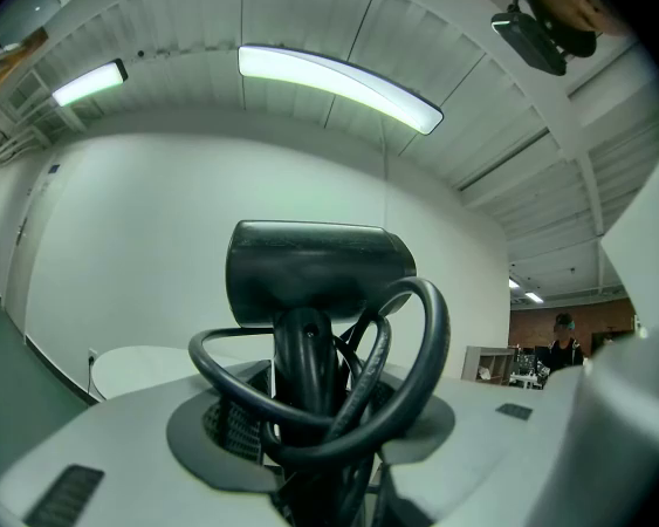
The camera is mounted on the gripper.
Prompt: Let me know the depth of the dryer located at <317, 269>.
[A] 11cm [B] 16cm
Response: [A]

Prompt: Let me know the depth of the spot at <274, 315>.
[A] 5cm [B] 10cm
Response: [B]

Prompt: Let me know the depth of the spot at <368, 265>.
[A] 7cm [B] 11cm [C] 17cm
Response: [B]

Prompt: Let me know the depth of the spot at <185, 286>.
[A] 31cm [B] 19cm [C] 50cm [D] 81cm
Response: [D]

